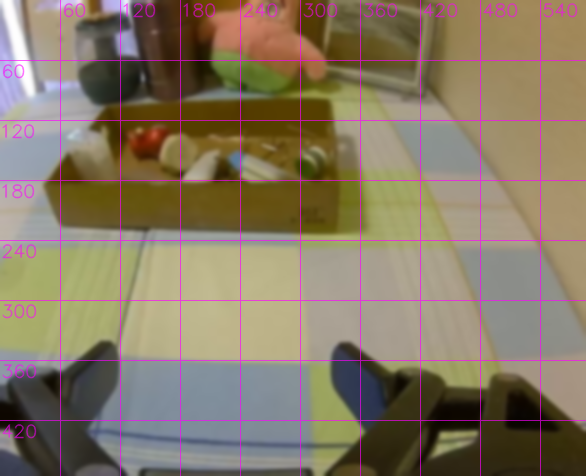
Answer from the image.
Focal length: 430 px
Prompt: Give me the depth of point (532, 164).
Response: around 47.6cm

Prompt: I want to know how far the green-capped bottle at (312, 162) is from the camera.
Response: around 53.1cm

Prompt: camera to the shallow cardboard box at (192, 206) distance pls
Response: around 45.2cm

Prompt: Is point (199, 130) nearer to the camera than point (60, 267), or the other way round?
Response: point (60, 267)

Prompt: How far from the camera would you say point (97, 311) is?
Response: around 39.1cm

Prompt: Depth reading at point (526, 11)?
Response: around 42.9cm

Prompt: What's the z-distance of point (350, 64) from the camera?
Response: around 75.9cm

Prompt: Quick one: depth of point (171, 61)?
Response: around 69.7cm

